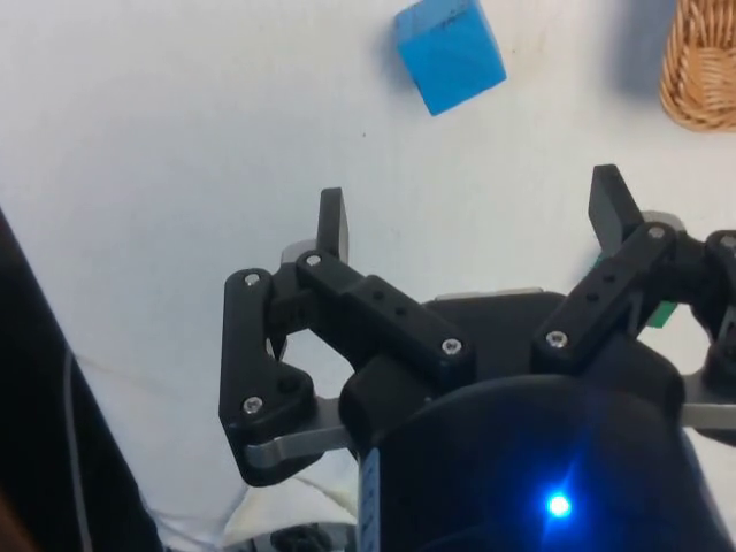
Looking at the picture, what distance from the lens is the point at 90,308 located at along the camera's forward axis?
0.606 m

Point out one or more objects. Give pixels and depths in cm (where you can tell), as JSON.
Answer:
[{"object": "green block", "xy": [658, 313]}, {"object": "basket", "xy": [703, 68], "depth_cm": 42.1}]

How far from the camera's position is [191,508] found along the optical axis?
2.621 feet

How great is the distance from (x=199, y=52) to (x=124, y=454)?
1.500ft

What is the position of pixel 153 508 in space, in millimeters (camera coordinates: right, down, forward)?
(-247, 251, 802)

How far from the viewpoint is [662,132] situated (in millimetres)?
480

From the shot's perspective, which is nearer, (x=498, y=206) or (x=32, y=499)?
(x=498, y=206)

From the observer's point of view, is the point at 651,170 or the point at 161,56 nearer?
the point at 161,56

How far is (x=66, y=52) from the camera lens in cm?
46.1

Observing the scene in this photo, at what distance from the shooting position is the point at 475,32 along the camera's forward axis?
0.392 m

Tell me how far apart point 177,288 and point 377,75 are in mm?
251

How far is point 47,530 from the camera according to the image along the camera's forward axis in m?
1.110

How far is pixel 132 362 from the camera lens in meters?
0.647

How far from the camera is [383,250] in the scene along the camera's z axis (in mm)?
553

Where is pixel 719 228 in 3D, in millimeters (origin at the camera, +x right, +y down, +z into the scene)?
(261, -45, 528)

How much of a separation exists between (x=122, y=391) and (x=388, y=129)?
37.6 centimetres

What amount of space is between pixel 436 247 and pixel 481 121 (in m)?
0.111

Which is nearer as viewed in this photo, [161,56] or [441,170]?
[161,56]
